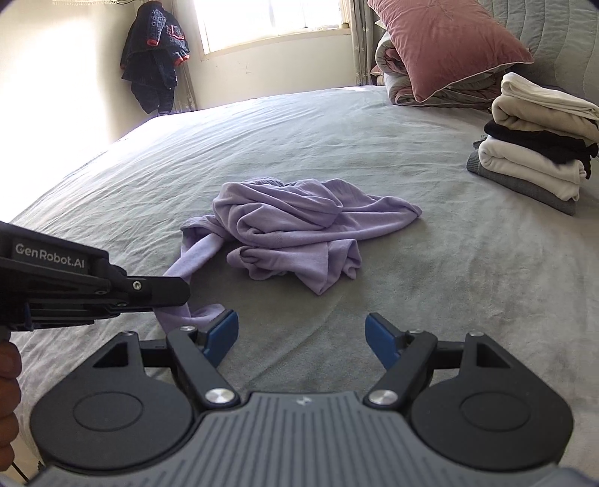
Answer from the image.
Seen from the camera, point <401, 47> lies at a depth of 67.3 centimeters.
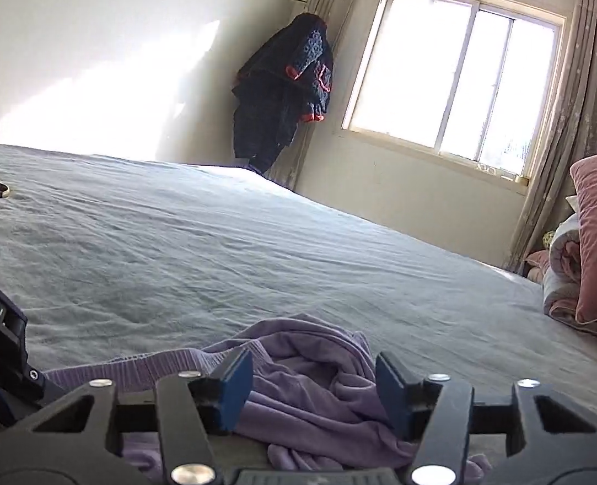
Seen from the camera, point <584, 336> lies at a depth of 82.4 centimeters.
